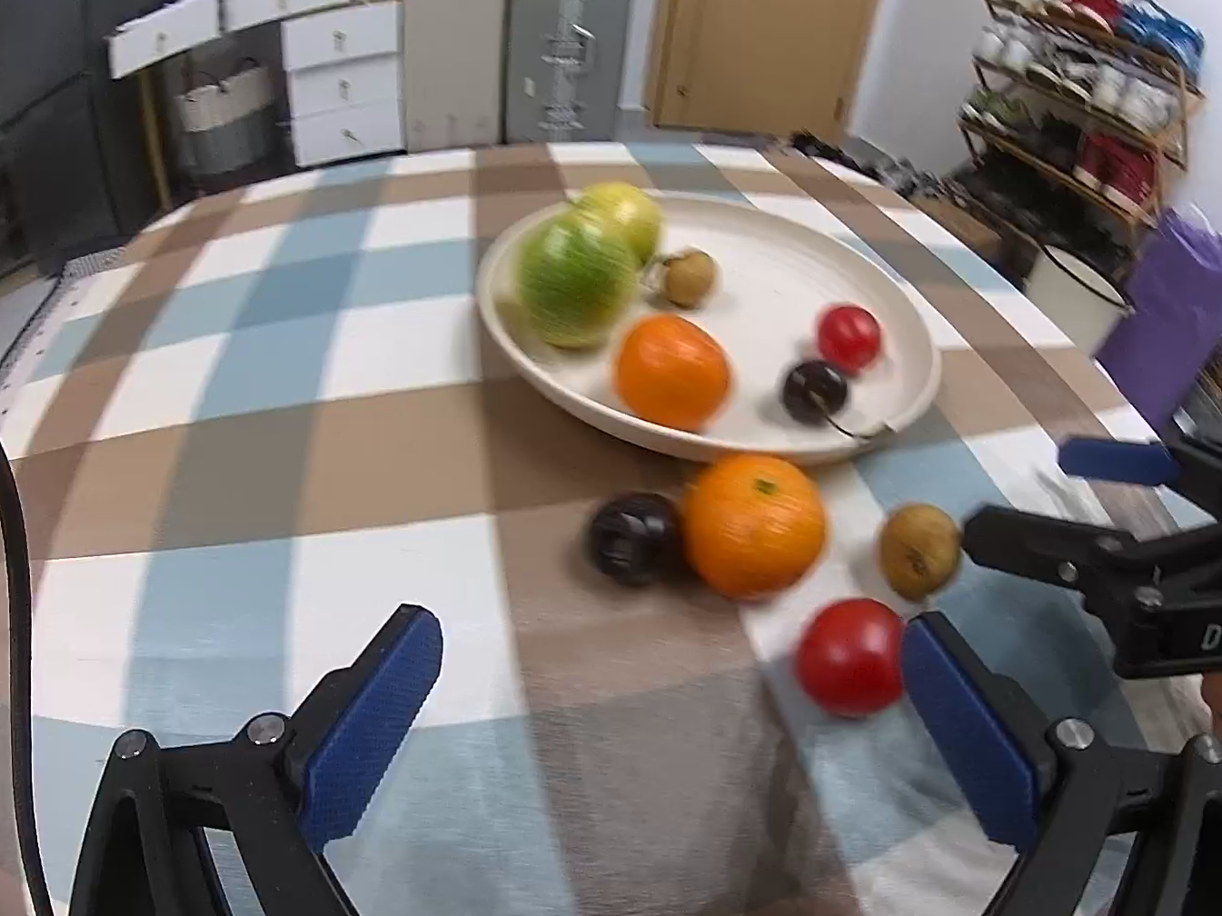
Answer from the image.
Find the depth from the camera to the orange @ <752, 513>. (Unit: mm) 140mm
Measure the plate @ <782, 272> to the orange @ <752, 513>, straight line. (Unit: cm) 19.4cm
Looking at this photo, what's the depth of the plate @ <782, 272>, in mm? 291mm
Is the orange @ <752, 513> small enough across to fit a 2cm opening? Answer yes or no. No
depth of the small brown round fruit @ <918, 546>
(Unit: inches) 6.0in
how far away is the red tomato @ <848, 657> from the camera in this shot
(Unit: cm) 12.2cm
